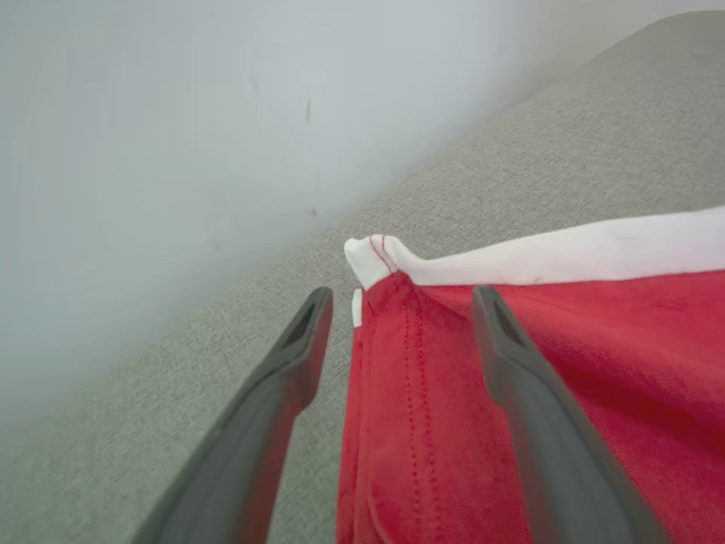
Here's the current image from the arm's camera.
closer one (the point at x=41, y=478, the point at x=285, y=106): The point at x=41, y=478.
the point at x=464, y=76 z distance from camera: 37.3 cm.
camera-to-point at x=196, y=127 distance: 25.8 cm.
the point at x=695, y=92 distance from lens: 24.6 cm.
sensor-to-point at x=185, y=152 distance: 26.2 cm.
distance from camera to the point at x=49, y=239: 24.3 cm.
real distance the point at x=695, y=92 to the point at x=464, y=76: 20.5 cm.
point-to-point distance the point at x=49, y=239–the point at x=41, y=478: 15.8 cm.
